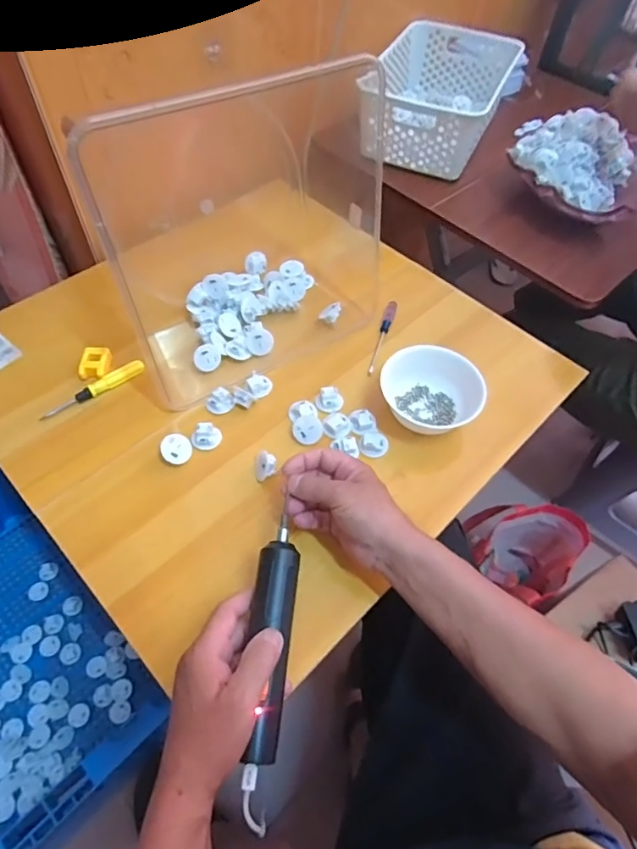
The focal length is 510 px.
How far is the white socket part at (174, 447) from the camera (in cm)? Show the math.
Edges: (159, 449), (193, 449)
True size across the view ≈ 3.7 cm
Size in the image = 193 − 159 = 34 px
Distance = focal length × true size ÷ size in the image = 510 × 3.7 ÷ 34 = 55.5 cm
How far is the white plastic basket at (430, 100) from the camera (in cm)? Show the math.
Edges: (455, 25), (410, 171)
True size across the view ≈ 26.0 cm
Size in the image = √((455 − 410)² + (171 − 25)²) = 153 px
Distance = focal length × true size ÷ size in the image = 510 × 26.0 ÷ 153 = 86.7 cm
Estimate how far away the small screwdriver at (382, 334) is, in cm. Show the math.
Edges: (393, 301), (369, 375)
True size across the view ≈ 10.2 cm
Size in the image = √((393 − 369)² + (375 − 301)²) = 78 px
Distance = focal length × true size ÷ size in the image = 510 × 10.2 ÷ 78 = 66.7 cm
